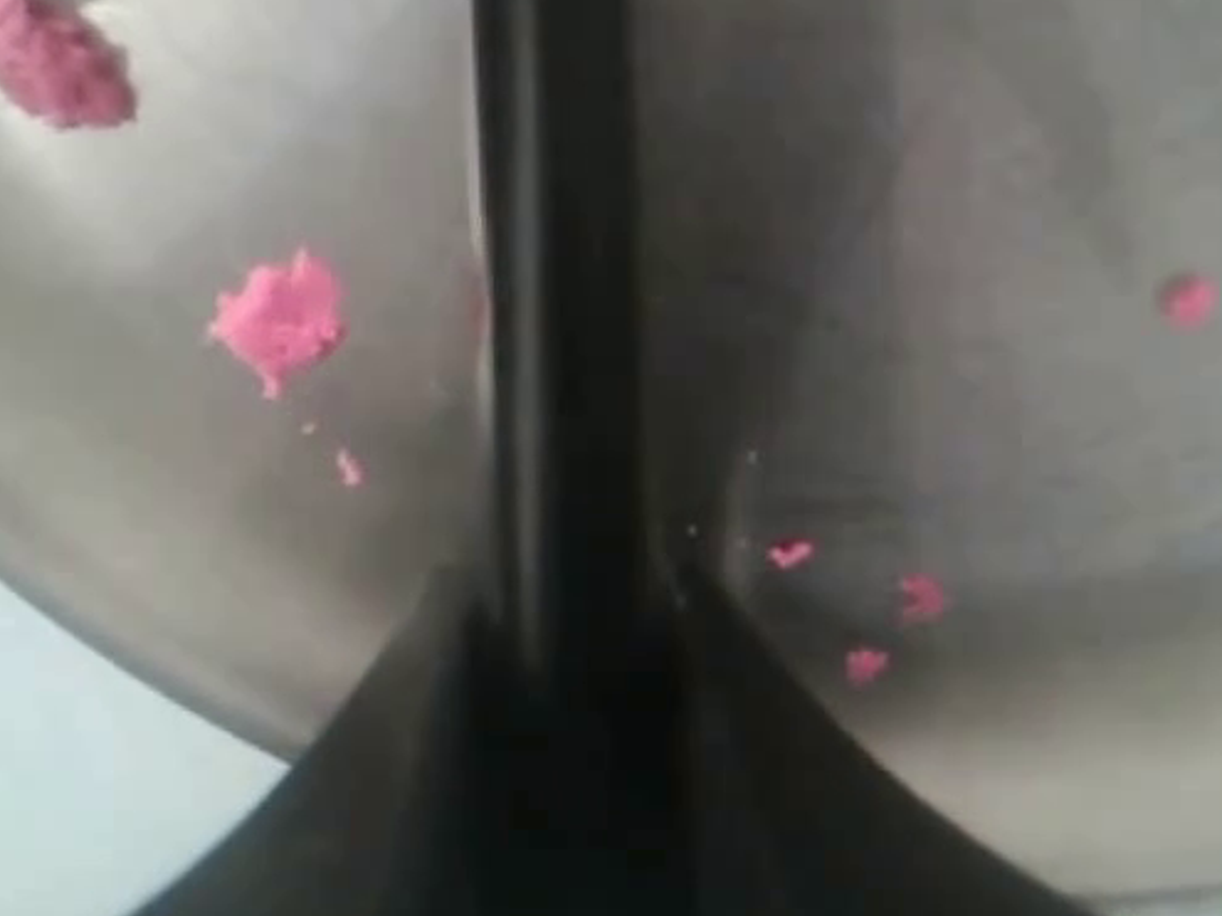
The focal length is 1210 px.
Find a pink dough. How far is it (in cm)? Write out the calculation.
Pixel: (45, 58)
Edges: (3, 88), (69, 7)
Size in pixels = √((69 − 3)² + (88 − 7)²) = 104 px
Real size ≈ 1.1 cm
Depth = focal length × real size / size in pixels = 1210 × 1.1 / 104 = 12.8 cm
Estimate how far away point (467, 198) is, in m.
0.118
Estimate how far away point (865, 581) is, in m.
0.123
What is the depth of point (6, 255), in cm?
12.6
